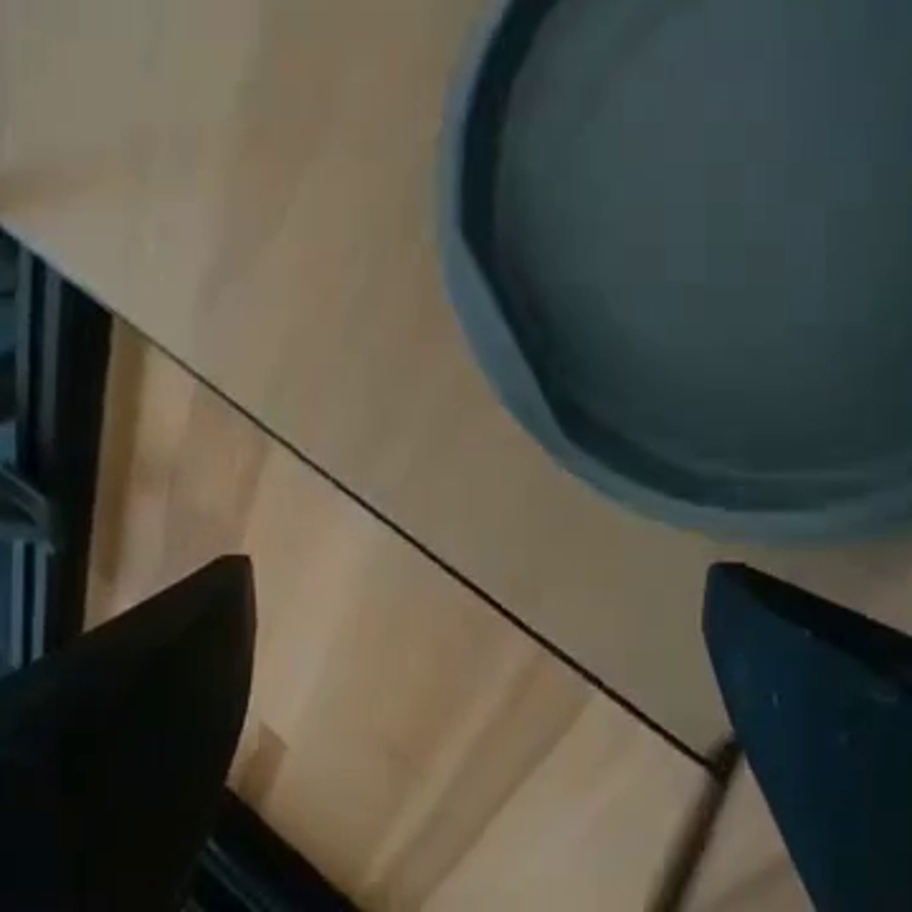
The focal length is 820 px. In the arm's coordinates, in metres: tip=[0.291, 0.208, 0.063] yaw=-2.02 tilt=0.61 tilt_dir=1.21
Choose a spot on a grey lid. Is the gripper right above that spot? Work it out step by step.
Grey lid: at (829, 216)
Going straight down, the gripper lands at: (683, 443)
Error right in the picture ≈ 0.021 m
Error up in the picture ≈ 0.046 m
Picture right, in the arm's axes = (cos(yaw), sin(yaw)) = (cos(-2.02), sin(-2.02)) = (-0.434, -0.901)
Picture up, in the arm's axes = (-sin(yaw), cos(yaw)) = (0.901, -0.434)
Move = error right × picture right + error up × picture up = 0.021 × (-0.434, -0.901) + 0.046 × (0.901, -0.434) = (0.032, -0.039) m
Goal = tip + move = (0.291, 0.208) + (0.032, -0.039) = (0.323, 0.169) m
Length of the move = √(0.032² + (-0.039)²) = 0.050 m
Lined up (within 0.02 m)? 0.050 ≥ 0.02, so no
